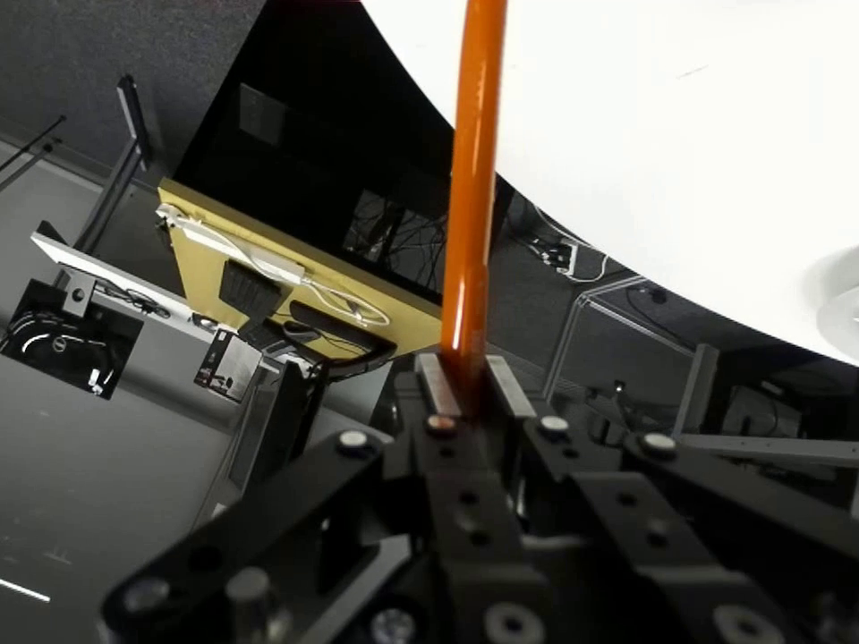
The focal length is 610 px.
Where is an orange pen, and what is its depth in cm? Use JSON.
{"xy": [473, 197], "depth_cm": 15.4}
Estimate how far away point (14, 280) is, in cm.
355.5
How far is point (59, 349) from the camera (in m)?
2.436
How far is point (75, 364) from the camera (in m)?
2.422
